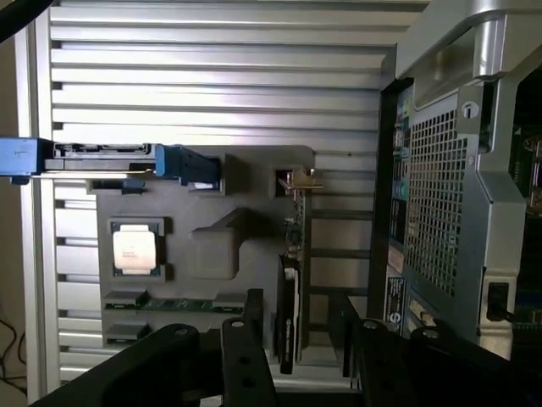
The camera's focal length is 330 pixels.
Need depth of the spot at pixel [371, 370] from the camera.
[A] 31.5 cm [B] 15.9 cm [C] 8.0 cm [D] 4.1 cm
[C]
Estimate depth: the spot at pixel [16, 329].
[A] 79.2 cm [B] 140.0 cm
[B]
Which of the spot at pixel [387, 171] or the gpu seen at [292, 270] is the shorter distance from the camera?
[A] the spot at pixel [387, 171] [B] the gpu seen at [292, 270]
[B]
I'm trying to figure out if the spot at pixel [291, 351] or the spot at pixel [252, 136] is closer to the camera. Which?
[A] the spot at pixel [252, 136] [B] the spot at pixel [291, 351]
[B]
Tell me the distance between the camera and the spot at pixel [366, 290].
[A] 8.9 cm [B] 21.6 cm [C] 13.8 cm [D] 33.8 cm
[D]
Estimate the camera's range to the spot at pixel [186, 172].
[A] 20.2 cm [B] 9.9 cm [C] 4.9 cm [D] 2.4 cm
[A]
